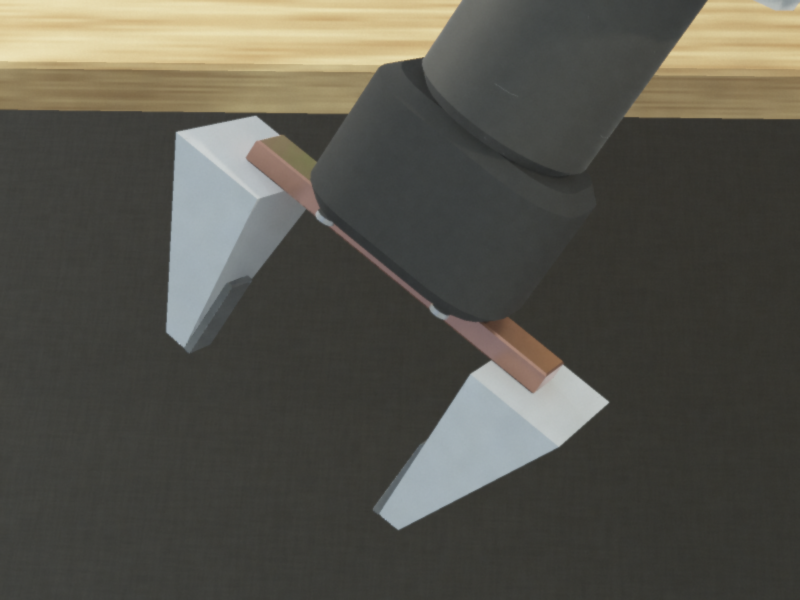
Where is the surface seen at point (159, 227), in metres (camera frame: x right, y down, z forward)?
(-0.204, -0.061, 1.503)

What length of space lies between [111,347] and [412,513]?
41.24 inches

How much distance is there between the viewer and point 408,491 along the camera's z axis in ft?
1.368

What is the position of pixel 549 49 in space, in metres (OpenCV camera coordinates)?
(0.031, -0.052, 0.371)

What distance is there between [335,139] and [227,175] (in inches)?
1.05

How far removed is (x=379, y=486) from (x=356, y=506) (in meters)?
0.024

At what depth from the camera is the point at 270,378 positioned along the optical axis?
4.647ft

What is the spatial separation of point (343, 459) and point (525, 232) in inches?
39.41

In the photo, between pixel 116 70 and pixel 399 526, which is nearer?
pixel 399 526

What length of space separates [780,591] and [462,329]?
95.2 cm

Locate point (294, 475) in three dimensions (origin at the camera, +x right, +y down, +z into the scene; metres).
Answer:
(-0.081, 0.135, 1.368)

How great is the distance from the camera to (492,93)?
377mm

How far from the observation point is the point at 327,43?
69.2 cm

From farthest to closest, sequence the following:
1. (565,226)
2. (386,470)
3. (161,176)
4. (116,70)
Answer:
(161,176) > (386,470) > (116,70) > (565,226)

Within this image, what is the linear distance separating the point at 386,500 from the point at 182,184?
89 millimetres

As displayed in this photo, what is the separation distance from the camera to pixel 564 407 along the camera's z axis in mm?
407

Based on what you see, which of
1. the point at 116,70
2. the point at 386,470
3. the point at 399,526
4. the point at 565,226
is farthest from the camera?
the point at 386,470

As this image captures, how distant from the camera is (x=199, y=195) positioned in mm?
414

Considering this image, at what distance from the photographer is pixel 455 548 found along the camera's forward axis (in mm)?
1328

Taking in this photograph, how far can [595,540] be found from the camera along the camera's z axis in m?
1.326

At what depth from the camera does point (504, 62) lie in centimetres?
37.5

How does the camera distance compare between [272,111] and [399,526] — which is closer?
[399,526]
